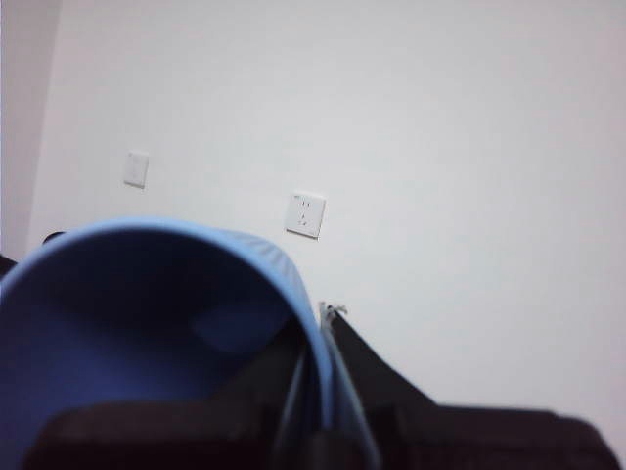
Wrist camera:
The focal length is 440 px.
- Find a socket and give the pixel. If it isn't there, say NOT_FOUND.
= [306, 214]
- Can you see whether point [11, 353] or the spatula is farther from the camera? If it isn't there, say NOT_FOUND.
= NOT_FOUND
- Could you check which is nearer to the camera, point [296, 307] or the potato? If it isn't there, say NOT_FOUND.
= NOT_FOUND
